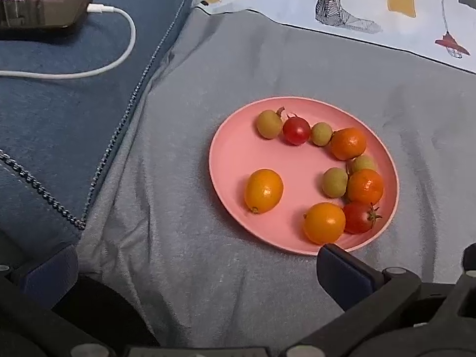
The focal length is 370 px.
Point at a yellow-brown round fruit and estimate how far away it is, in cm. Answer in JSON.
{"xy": [265, 185], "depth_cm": 32.5}
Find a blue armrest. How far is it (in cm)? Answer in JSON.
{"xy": [2, 163], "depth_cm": 21.2}
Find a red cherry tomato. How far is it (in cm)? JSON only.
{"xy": [361, 216], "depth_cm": 30.8}
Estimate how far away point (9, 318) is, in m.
0.070
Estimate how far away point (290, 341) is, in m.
0.265
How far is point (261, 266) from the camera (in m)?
0.304
